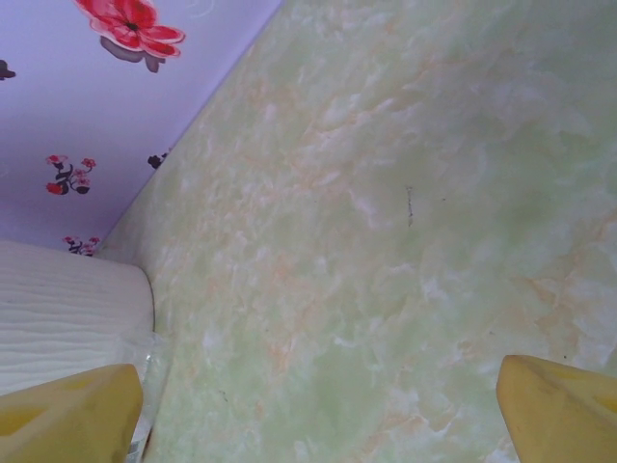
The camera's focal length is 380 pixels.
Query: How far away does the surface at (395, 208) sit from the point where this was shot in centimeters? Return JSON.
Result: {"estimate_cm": 25.7}
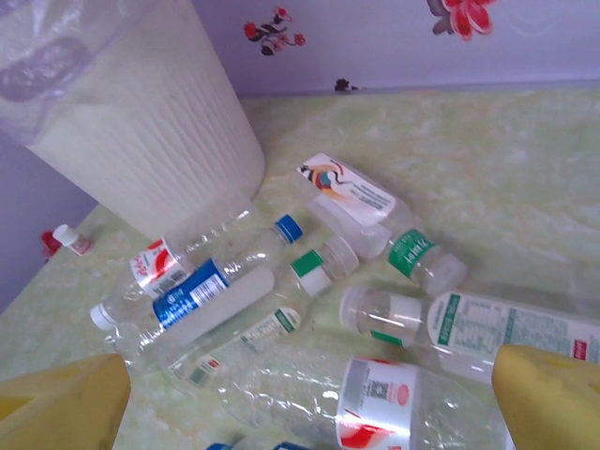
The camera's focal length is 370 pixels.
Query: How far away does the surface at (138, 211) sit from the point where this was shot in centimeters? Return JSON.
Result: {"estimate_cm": 44.0}
